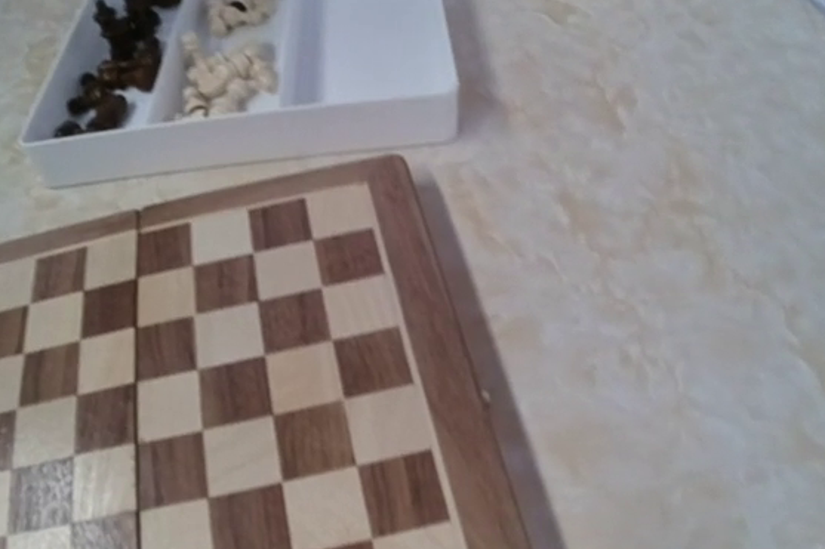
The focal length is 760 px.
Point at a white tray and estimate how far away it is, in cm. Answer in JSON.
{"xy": [359, 37], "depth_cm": 51.4}
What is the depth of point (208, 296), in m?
0.35
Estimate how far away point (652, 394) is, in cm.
32.6
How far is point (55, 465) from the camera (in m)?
0.30
